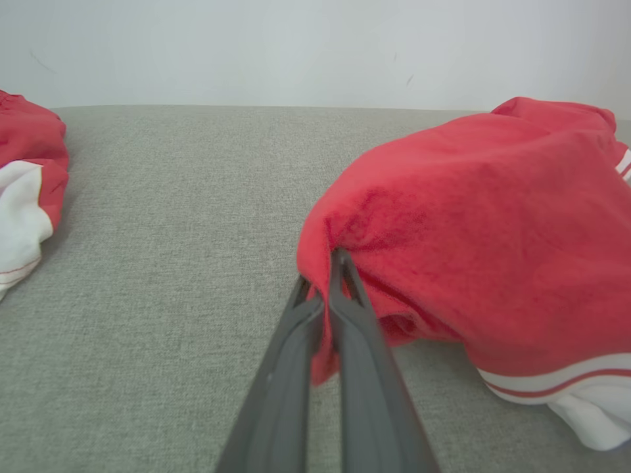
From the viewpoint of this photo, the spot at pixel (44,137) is 22.9 centimetres away.
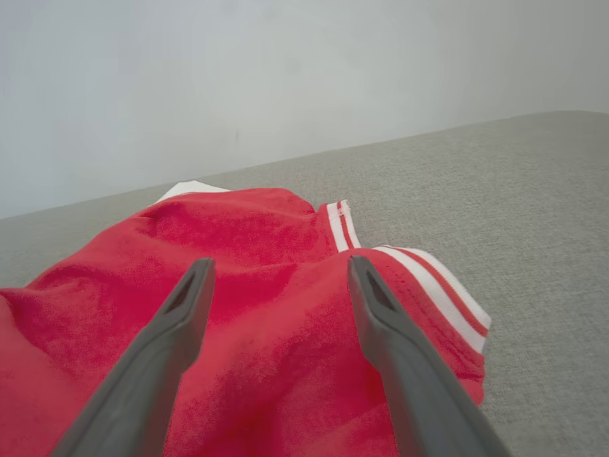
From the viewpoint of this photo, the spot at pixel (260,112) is 54.8 centimetres away.
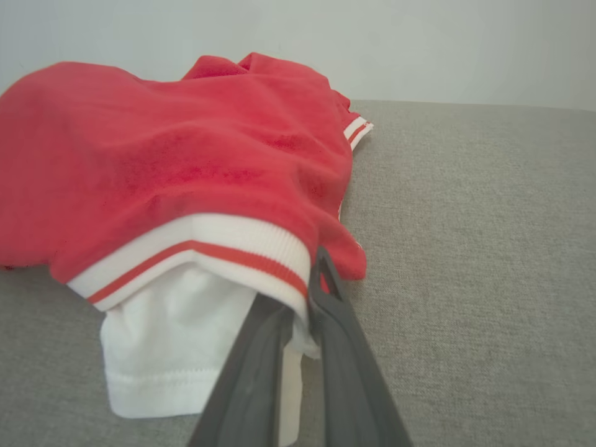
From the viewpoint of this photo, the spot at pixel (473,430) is 10.5 centimetres away.
